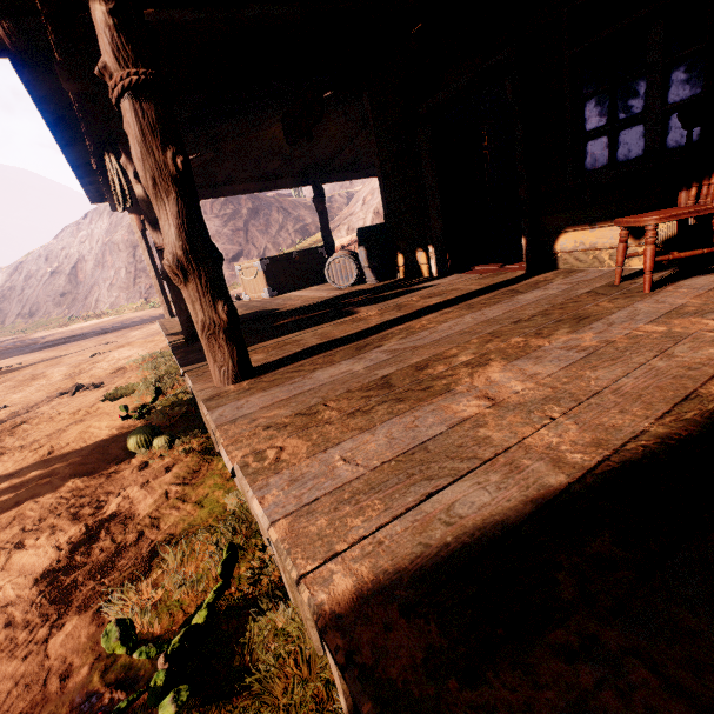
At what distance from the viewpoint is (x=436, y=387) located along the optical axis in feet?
6.24

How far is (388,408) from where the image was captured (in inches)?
70.2

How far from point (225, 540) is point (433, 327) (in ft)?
7.02

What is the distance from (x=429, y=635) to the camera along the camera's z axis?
2.48 feet

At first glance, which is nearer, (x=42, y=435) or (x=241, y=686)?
(x=241, y=686)

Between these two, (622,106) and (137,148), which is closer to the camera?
(137,148)

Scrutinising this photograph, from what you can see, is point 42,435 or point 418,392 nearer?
point 418,392

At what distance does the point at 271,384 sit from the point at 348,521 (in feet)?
4.98

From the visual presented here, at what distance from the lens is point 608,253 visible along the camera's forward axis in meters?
3.78

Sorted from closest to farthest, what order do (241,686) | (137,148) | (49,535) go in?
(241,686) → (137,148) → (49,535)

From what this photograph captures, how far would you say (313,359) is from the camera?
9.29 feet

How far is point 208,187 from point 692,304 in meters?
9.42

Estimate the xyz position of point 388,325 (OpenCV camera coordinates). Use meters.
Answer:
(0.29, -0.29, 3.40)

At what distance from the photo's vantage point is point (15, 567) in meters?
2.77

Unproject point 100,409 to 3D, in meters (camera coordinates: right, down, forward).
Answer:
(-4.27, 0.88, 6.24)

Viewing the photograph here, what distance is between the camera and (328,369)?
255 cm

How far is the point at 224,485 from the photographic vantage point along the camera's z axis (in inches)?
127

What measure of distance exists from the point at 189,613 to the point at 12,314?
60165mm

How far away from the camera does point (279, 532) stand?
113 centimetres

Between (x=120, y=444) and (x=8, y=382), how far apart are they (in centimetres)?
900

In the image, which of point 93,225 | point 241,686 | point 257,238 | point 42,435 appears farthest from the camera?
point 93,225

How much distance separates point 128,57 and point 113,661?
3210 mm

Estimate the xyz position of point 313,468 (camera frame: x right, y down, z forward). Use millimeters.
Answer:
(-164, 422, 1422)
